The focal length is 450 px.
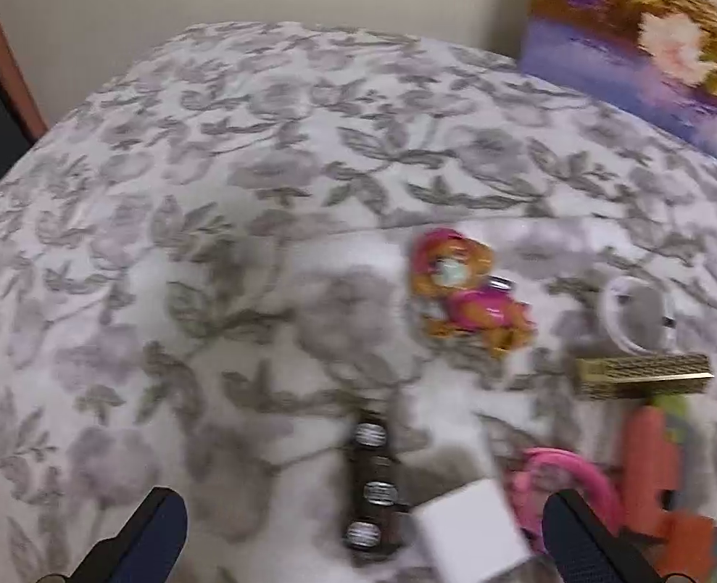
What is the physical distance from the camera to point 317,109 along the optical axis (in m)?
0.386

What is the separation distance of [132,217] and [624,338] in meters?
0.361

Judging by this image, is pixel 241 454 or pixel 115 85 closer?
pixel 241 454

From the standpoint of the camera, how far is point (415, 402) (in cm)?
22.6

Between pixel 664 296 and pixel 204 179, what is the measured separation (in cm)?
34.1

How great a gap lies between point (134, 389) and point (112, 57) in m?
0.845

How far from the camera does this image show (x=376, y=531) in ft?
0.538

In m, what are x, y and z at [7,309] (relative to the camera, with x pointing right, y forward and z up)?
(-0.297, 0.292, 0.000)

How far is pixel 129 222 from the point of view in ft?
1.065

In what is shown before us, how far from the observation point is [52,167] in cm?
40.1

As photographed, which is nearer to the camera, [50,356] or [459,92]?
[50,356]

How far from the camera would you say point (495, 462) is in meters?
0.205

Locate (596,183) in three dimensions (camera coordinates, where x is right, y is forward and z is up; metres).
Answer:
(0.188, 0.316, 0.094)

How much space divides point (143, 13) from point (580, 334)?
840mm

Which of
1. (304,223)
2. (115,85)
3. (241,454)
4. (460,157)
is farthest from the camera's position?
(115,85)

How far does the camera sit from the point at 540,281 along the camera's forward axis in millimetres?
264

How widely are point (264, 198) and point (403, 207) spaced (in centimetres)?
10.1

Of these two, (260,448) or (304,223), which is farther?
(304,223)

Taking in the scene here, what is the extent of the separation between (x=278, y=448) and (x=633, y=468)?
0.608 feet

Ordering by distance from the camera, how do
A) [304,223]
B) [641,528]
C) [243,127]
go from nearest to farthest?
1. [641,528]
2. [304,223]
3. [243,127]

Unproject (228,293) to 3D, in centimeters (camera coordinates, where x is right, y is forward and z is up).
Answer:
(-8.2, 27.3, 0.0)

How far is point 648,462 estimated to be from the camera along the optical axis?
0.583 ft

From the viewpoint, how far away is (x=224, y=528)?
19.3 cm
